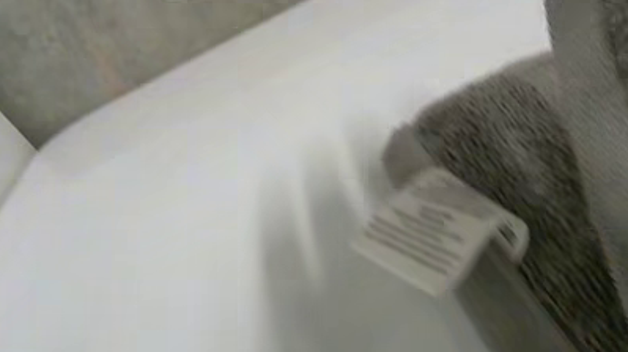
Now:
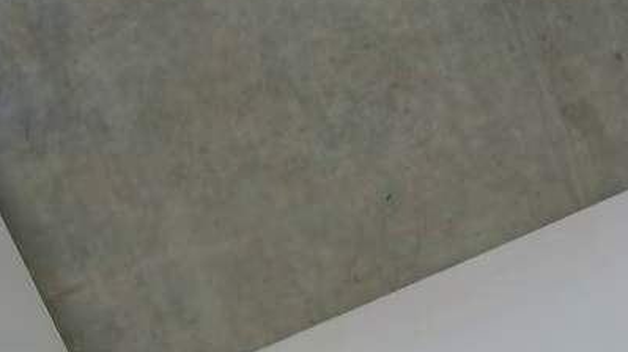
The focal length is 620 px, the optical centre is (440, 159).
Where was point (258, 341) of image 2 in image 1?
[200, 43]
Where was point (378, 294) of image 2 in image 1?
out of view
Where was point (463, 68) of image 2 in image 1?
out of view
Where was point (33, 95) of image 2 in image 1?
out of view
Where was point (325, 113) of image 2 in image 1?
out of view
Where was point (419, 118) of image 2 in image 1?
out of view
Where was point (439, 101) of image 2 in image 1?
out of view
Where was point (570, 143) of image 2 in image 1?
out of view
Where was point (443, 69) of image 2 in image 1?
out of view
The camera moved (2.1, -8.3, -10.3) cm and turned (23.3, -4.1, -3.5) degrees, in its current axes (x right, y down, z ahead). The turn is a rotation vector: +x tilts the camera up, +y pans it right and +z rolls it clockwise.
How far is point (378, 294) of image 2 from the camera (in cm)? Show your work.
In image 1: out of view, so can't triangulate
Depth: about 68.3 cm
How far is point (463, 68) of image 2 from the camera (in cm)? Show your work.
In image 1: out of view, so can't triangulate
Depth: about 68.5 cm
